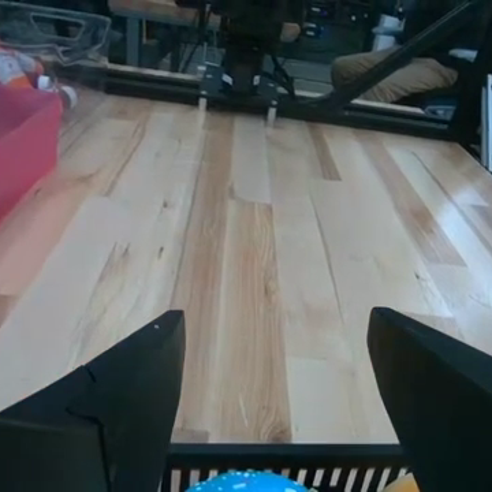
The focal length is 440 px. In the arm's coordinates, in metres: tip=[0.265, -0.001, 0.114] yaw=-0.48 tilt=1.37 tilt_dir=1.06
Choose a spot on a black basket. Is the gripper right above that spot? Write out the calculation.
Black basket: at (331, 466)
Going straight down, the gripper lands at: (248, 477)
Gap right in the image ≈ 0.035 m
Gap up in the image ≈ 0.017 m
Image right, in the arm's axes = (cos(yaw), sin(yaw)) = (cos(-0.48), sin(-0.48)) = (0.887, -0.462)
Image up, in the arm's axes = (-sin(yaw), cos(yaw)) = (0.462, 0.887)
Move = gap right × image right + gap up × image up = 0.035 × (0.887, -0.462) + 0.017 × (0.462, 0.887) = (0.039, -0.001) m
Target = tip + move = (0.265, -0.001) + (0.039, -0.001) = (0.304, -0.002) m
Distance to move = √(0.039² + (-0.001)²) = 0.039 m
Lined up (within 0.02 m)? 0.039 ≥ 0.02, so no
